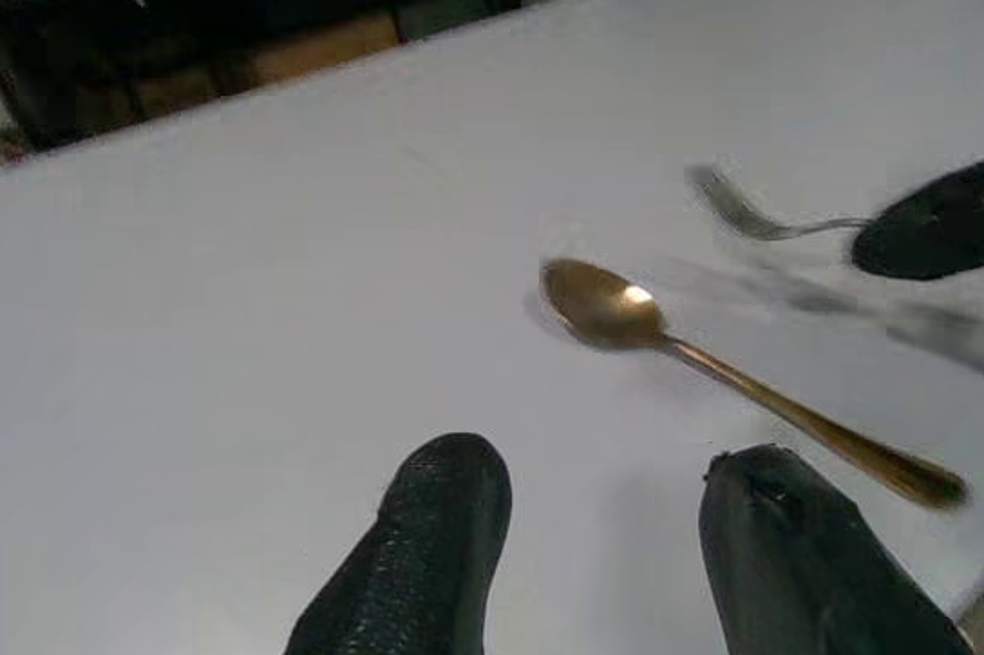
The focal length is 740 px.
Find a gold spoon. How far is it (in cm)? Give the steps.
Location: (608, 310)
Edge pixels: (545, 280), (964, 489)
Size in pixels = √((964 - 545)² + (489 - 280)²) = 468 px
Actual size ≈ 17.3 cm
Depth = focal length × actual size / size in pixels = 740 × 17.3 / 468 = 27.4 cm
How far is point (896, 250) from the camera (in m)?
0.260
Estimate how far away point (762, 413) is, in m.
0.262
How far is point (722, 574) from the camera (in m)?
0.090
